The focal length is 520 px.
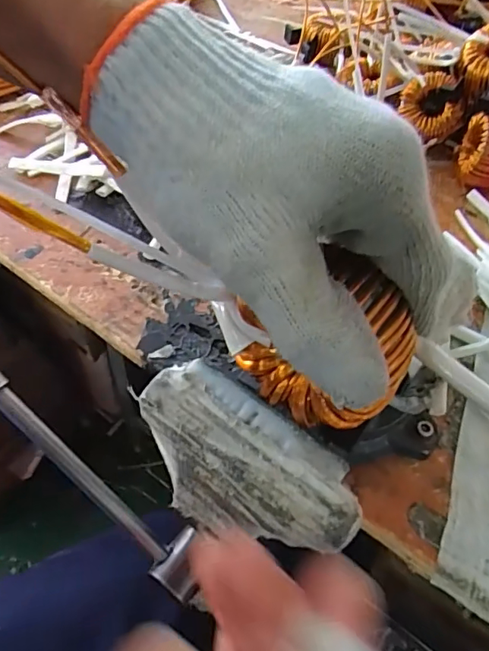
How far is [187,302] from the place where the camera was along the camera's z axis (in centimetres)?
42.6

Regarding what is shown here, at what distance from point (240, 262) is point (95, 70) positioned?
7.5 centimetres

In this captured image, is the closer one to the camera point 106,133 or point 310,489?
point 106,133

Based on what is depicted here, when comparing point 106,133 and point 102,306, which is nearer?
point 106,133

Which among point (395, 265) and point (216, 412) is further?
point (216, 412)

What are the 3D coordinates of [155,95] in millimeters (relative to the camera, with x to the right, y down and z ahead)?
(-28, -71, 161)

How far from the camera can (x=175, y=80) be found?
16.1 centimetres

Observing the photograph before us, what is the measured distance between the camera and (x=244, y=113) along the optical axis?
0.161 meters

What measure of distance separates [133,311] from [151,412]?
0.198 m

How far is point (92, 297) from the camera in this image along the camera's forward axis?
1.396ft

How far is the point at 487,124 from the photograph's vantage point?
0.509 meters

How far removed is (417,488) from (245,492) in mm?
178

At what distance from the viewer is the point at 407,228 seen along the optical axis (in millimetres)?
175

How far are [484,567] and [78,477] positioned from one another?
0.246 meters

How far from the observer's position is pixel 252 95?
163mm

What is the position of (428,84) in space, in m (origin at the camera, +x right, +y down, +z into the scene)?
(0.197, -0.257, 0.555)

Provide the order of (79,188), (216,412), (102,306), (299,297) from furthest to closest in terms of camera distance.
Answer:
(79,188) > (102,306) > (216,412) > (299,297)

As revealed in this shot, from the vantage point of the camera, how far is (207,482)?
22.0 centimetres

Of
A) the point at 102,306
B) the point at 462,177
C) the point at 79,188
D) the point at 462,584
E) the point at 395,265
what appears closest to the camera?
the point at 395,265

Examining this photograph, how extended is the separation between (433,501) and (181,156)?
0.283 metres

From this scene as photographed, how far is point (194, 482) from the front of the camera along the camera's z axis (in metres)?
0.224

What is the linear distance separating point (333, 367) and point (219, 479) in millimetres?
82

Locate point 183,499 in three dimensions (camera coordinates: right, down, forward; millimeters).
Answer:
(-27, 78, 234)
